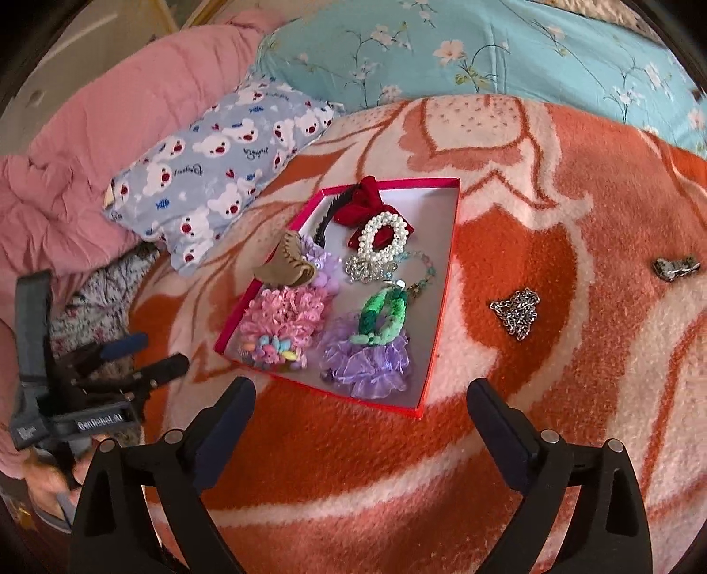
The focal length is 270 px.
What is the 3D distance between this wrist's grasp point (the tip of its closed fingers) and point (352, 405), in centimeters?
9.1

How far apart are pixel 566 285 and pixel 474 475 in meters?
0.195

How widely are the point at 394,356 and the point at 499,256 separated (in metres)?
0.166

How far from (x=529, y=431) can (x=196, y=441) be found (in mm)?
104

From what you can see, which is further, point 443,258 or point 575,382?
point 443,258

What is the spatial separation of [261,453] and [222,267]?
1.022ft

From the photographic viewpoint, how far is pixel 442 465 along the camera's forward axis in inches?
6.29

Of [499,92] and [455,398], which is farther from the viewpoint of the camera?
[499,92]

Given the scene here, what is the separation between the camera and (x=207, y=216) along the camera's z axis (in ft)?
1.456

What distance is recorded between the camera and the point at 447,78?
1.289 feet

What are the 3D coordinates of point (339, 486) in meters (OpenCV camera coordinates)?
(-0.014, 0.133, 0.167)

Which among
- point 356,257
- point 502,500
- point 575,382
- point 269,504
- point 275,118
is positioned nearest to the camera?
point 502,500

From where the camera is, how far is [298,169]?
541 mm

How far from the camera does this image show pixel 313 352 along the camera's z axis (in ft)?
0.788

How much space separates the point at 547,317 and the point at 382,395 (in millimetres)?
161

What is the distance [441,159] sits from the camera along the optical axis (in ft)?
1.262

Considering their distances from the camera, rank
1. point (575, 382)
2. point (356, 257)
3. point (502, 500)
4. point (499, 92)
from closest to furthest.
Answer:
point (502, 500), point (575, 382), point (356, 257), point (499, 92)

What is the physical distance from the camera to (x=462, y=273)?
0.846 feet

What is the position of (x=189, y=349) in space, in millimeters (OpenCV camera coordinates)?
(-232, 62, 319)

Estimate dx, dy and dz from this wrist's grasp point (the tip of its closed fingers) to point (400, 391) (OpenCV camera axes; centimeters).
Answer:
(2.8, 2.6, 5.6)

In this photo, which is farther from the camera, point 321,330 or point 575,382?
point 321,330

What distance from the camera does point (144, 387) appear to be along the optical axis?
0.134 metres

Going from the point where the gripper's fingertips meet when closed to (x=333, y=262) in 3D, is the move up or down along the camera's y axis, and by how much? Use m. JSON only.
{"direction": "up", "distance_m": 0.082}

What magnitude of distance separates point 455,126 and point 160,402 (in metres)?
0.669

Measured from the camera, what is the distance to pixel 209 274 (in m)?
0.410

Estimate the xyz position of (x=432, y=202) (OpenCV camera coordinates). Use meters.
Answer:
(0.095, -0.129, 0.324)

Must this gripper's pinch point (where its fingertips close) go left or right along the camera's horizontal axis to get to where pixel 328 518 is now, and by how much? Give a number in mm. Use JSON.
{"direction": "left", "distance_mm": 23}
